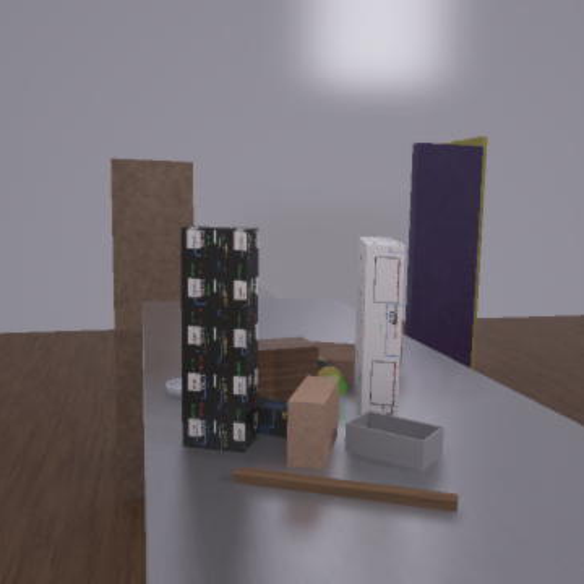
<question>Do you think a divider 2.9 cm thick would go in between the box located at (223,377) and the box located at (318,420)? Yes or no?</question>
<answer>yes</answer>
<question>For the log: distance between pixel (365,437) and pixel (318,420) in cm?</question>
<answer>7.4</answer>
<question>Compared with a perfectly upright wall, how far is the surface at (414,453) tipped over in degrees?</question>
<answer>1</answer>
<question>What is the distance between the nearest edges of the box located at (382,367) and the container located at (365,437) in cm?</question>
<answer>2.1</answer>
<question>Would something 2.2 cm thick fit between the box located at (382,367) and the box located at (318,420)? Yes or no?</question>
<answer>yes</answer>
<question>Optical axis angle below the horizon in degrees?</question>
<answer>8</answer>
